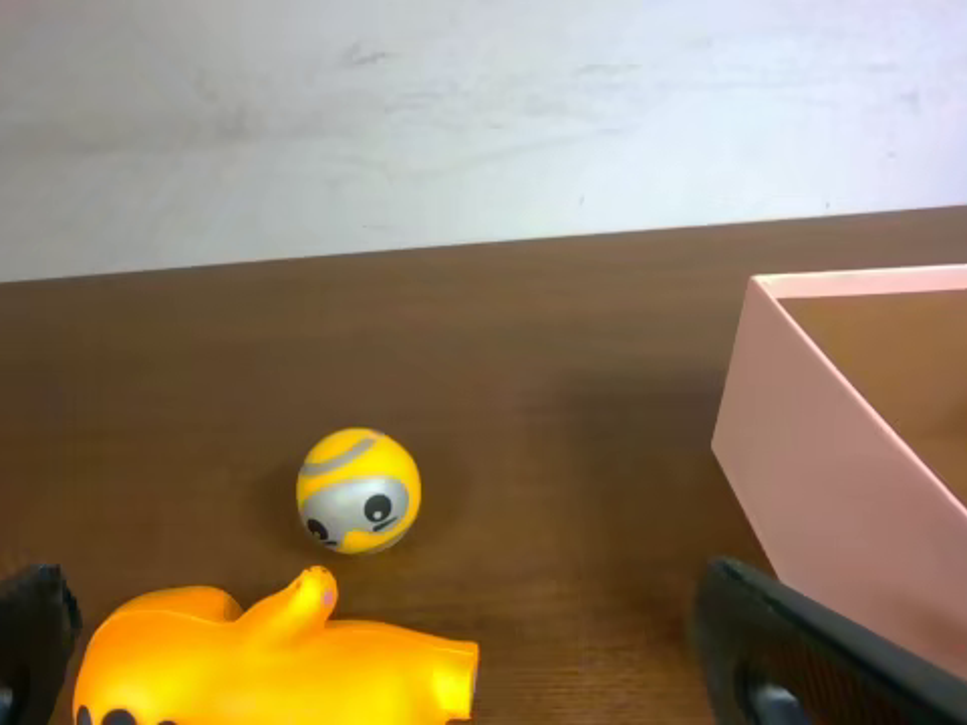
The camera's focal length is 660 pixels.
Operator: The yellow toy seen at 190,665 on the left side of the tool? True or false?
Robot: true
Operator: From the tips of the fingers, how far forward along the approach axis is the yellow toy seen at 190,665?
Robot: Still 7.7 cm.
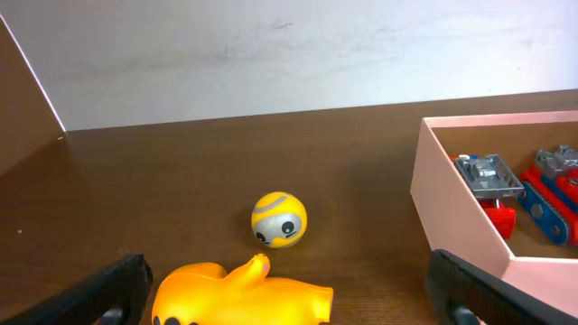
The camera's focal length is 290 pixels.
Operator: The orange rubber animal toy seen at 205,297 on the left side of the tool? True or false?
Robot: true
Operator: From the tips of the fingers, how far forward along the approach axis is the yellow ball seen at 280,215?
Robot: Still 17.1 cm.
